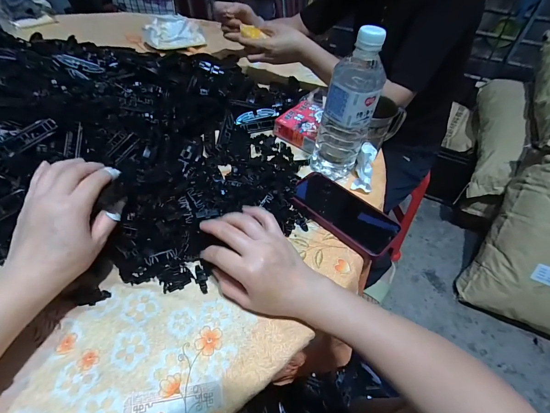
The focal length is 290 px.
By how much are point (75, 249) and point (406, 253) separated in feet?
4.460

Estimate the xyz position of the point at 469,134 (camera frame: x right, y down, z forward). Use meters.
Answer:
(1.078, -0.398, 1.616)

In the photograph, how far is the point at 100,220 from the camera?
11.45 inches

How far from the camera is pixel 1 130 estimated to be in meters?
0.362

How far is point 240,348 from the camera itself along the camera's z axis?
0.954 ft

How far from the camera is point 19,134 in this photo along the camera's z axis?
35.9 centimetres

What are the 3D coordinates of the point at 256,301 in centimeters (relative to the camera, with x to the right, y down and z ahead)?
(-1.8, 9.6, 29.3)

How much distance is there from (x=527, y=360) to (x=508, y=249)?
0.413m

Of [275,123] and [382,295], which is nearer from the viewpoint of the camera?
[275,123]

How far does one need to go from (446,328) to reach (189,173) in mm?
1178

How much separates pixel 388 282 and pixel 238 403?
1.069 m

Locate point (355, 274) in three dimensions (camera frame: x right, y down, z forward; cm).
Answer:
(10.0, 8.4, 36.0)

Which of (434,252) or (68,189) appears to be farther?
(434,252)

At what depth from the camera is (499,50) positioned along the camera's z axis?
210.3cm

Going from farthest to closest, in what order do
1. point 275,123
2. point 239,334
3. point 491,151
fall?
1. point 491,151
2. point 275,123
3. point 239,334

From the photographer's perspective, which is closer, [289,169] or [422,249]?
[289,169]

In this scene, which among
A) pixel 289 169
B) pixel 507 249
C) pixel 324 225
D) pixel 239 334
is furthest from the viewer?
pixel 507 249

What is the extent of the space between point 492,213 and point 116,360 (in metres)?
1.625

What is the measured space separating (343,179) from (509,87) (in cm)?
138.9

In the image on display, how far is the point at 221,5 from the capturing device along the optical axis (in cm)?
64.6

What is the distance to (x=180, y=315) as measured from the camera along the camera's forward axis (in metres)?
0.307

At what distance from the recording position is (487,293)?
115.4 centimetres

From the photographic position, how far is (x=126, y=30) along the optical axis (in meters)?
0.824
